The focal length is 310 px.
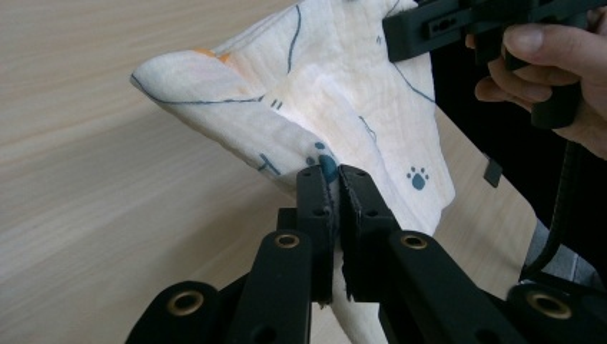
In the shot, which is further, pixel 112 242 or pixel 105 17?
pixel 105 17

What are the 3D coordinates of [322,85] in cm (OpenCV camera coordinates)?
(1.0, -4.5, 15.9)

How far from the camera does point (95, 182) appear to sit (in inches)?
8.31

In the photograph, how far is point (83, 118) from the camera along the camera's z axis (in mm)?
228

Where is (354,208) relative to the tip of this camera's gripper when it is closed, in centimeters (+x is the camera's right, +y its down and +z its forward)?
(0.4, 0.2, -3.3)

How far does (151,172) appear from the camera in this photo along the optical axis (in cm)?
23.0

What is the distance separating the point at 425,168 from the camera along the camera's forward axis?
20.0cm

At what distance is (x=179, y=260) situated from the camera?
210mm

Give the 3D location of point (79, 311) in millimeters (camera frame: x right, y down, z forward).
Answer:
(-128, 80, 176)

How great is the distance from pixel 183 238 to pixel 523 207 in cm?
41.6

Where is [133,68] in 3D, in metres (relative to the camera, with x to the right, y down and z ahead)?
(-0.146, -0.089, 0.265)

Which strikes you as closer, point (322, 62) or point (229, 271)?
point (322, 62)

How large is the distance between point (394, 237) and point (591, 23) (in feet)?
0.704

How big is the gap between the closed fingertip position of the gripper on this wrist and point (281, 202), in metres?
0.153

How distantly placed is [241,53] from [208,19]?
24.8 cm

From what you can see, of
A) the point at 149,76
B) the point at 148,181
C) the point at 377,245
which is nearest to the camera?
the point at 377,245

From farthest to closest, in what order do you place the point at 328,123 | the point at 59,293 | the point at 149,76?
the point at 59,293 > the point at 328,123 > the point at 149,76

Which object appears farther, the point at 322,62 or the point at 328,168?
the point at 322,62

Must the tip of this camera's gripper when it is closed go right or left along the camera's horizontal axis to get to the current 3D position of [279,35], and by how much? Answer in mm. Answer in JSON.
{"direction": "left", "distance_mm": 20}

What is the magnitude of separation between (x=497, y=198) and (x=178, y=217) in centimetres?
37.5

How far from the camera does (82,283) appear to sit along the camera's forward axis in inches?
7.20

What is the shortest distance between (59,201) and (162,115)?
3.78 inches

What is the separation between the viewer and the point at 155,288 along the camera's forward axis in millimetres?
197

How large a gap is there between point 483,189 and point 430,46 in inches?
11.20

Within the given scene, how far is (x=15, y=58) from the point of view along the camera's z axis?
228 mm

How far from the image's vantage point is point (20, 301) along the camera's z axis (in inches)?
6.64

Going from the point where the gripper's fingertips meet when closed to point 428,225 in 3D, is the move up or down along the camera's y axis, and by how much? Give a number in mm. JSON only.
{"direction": "down", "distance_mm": 27}
